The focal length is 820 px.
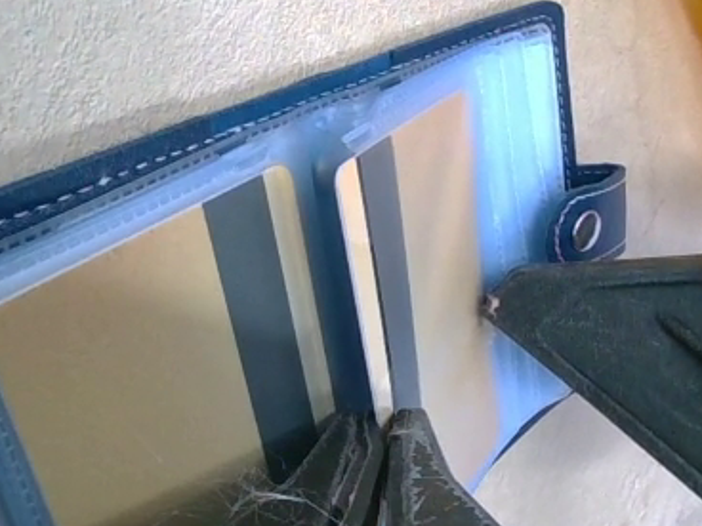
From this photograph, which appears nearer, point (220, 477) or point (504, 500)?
point (220, 477)

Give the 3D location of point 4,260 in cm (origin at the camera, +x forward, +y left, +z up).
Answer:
(9.9, 4.0, 0.0)

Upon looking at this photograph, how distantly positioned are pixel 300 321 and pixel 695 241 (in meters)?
0.200

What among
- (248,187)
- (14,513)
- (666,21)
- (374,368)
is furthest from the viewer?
(666,21)

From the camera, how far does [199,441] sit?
0.123 meters

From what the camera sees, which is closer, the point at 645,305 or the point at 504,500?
the point at 645,305

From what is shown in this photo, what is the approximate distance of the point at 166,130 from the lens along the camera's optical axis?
12.2 centimetres

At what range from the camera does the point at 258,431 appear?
0.132 metres

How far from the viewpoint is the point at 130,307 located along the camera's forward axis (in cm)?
11.1

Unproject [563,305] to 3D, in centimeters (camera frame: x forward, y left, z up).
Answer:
(17.0, -4.5, -0.9)

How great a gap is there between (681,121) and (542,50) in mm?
103

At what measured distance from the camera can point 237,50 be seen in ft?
0.430

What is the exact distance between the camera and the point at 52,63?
11.1cm

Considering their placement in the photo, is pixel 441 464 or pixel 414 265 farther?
pixel 414 265

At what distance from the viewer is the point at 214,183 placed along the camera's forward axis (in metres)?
0.119

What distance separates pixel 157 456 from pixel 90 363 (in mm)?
19

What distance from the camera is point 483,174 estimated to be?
6.62 inches

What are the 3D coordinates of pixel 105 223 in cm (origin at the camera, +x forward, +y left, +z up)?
(10.7, 3.1, 0.5)

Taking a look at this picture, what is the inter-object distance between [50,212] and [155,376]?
0.026 m

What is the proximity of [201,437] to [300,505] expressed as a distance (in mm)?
33

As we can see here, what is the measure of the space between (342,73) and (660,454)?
99mm

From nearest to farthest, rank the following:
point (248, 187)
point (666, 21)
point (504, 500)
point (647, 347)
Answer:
point (248, 187) < point (647, 347) < point (504, 500) < point (666, 21)

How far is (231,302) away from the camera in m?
0.124
